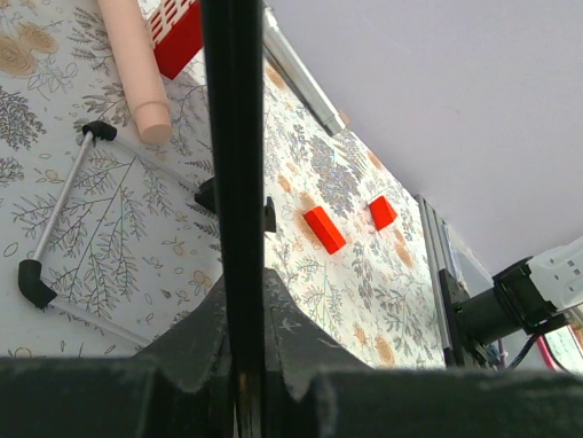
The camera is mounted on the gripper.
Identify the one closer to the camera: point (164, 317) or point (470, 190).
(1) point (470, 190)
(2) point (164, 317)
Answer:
(2)
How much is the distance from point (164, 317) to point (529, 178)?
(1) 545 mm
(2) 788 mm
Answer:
(2)
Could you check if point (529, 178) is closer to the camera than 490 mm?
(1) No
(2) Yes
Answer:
(1)
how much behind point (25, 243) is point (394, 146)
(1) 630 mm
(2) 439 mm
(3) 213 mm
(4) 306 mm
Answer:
(1)
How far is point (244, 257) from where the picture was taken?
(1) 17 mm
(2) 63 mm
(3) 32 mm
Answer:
(2)
